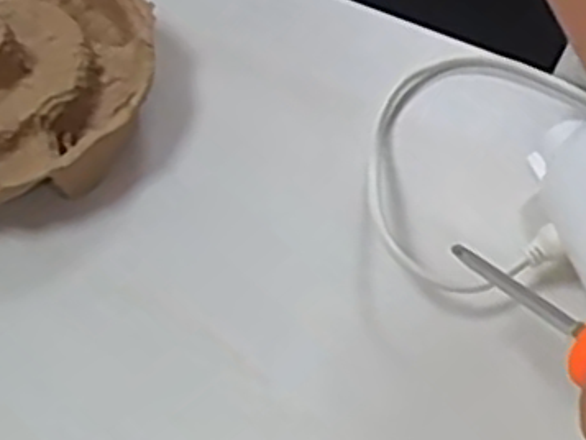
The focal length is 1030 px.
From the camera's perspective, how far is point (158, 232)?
0.508 metres

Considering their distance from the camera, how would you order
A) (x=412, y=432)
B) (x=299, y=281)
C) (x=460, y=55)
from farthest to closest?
(x=460, y=55) → (x=299, y=281) → (x=412, y=432)

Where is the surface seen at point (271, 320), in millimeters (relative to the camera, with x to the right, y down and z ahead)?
(-10, 48, 487)

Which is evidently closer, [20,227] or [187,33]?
[20,227]

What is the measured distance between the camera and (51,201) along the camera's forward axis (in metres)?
0.514

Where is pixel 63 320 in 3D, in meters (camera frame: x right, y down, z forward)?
(-0.106, 0.047, 0.477)

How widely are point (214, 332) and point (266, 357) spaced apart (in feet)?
0.090

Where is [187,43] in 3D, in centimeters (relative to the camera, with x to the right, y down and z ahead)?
(-5.9, -10.0, 58.1)

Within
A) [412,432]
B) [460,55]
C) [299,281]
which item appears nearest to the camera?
[412,432]

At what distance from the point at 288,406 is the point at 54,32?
23.1 centimetres

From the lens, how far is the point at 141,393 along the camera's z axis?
46.1 cm

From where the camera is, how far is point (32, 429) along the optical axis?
447 mm

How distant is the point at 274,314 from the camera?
490mm

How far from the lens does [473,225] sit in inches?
19.85

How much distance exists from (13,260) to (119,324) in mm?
63

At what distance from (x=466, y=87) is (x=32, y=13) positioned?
234mm

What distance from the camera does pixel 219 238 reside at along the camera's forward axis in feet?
1.674

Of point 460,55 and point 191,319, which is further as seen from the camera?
point 460,55

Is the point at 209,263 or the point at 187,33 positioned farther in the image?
the point at 187,33

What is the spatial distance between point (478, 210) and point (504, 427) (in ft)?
0.369

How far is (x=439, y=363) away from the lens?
0.466 m

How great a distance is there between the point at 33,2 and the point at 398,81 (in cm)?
20.0

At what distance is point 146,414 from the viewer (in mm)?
455
